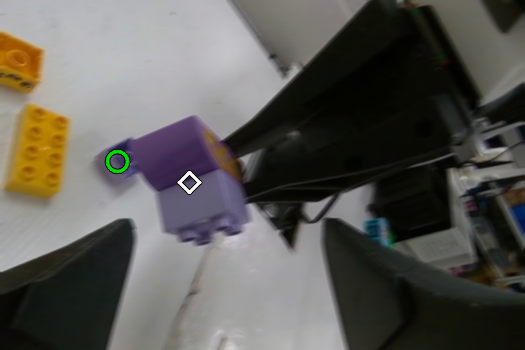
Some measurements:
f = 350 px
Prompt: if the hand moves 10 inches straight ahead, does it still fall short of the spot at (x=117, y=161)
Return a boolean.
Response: false

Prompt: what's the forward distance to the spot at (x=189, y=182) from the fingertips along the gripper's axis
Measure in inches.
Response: 0.6 inches from the fingertips.

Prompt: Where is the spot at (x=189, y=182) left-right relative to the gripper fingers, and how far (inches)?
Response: Approximately 0.6 inches left.

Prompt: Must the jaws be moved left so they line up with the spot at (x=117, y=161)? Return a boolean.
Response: true

